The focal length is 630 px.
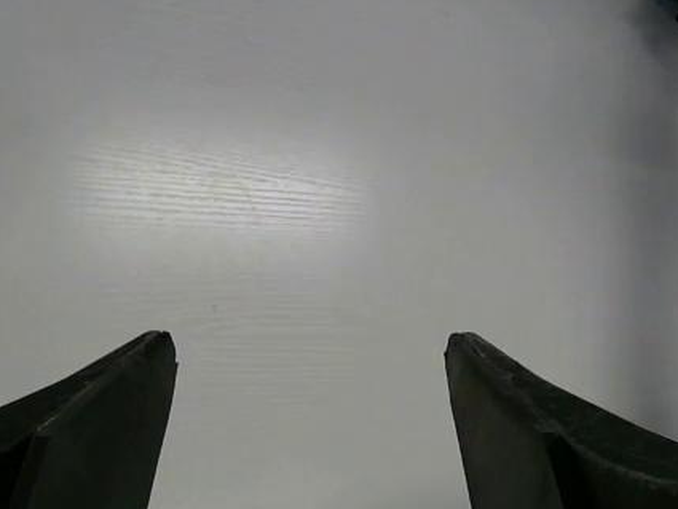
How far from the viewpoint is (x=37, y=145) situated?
1.208ft

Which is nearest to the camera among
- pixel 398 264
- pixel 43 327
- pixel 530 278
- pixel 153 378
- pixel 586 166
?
pixel 153 378

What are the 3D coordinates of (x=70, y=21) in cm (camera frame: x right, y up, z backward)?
(-16.6, 14.4, -38.7)

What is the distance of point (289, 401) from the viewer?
426 millimetres

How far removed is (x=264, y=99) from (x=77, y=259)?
170 millimetres

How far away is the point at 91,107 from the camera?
38.6 cm

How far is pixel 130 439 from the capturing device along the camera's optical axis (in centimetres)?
11.5

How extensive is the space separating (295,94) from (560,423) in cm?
40.1

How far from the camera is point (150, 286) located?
390 mm

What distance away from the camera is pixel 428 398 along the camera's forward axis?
0.483 m

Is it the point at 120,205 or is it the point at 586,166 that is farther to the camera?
the point at 586,166

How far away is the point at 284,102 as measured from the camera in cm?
45.3

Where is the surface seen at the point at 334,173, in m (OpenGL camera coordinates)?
(-0.004, 0.060, -0.466)

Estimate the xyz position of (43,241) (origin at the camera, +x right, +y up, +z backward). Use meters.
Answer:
(-0.173, 0.007, -0.363)

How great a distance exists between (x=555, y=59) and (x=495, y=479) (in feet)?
1.892

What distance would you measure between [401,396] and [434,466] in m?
0.063

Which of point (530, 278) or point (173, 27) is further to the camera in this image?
point (530, 278)

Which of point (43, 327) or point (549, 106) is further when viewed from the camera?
point (549, 106)

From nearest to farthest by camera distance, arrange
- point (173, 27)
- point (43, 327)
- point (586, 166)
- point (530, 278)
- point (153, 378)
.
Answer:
point (153, 378)
point (43, 327)
point (173, 27)
point (530, 278)
point (586, 166)

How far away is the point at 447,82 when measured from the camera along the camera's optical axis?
53.2cm

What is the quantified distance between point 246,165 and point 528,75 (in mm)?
301

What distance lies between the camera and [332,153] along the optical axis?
46.7 centimetres

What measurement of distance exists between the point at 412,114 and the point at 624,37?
1.017 feet
